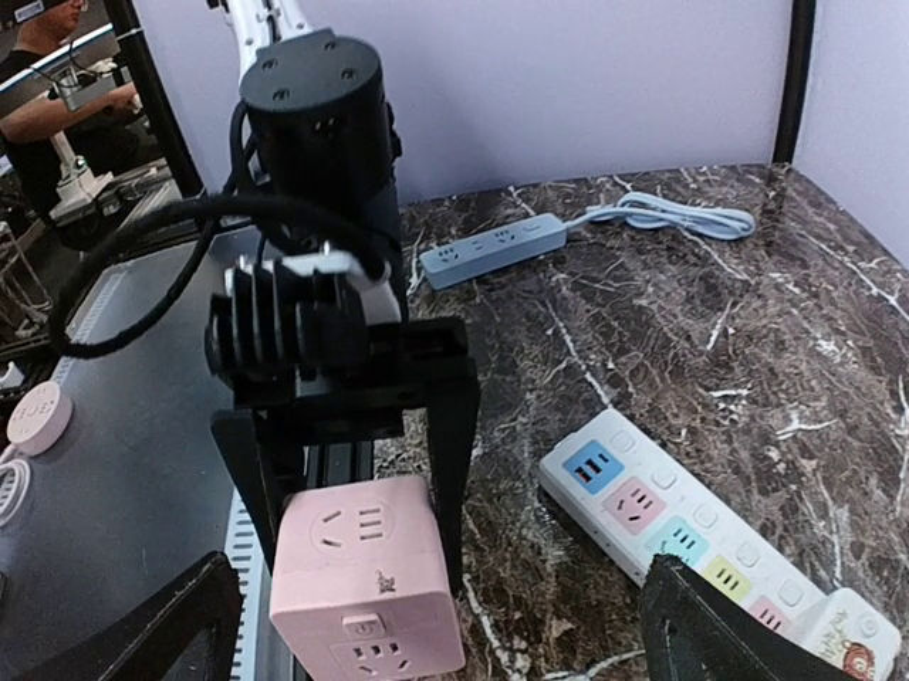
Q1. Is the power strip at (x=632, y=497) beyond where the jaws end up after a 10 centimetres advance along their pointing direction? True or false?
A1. true

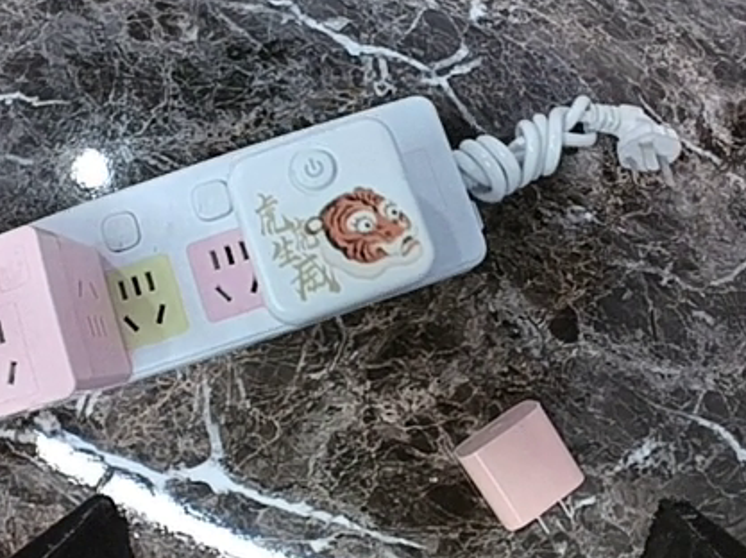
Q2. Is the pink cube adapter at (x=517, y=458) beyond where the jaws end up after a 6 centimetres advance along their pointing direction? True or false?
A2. true

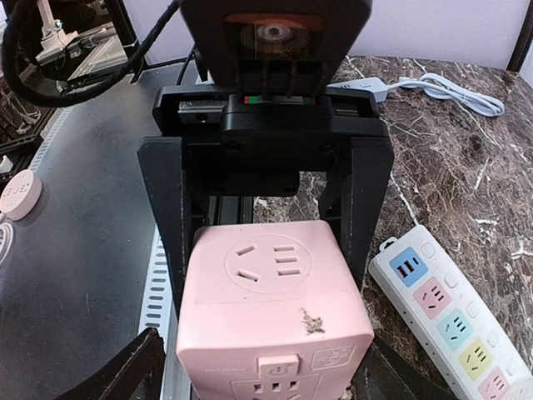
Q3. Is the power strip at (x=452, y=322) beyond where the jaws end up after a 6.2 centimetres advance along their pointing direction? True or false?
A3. true

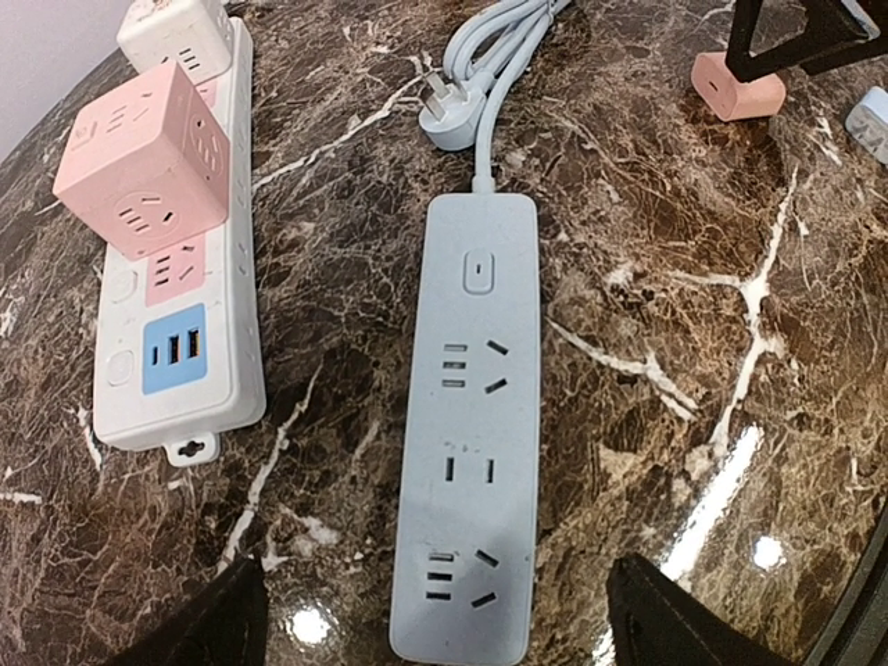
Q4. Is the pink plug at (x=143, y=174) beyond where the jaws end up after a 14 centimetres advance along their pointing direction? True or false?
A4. false

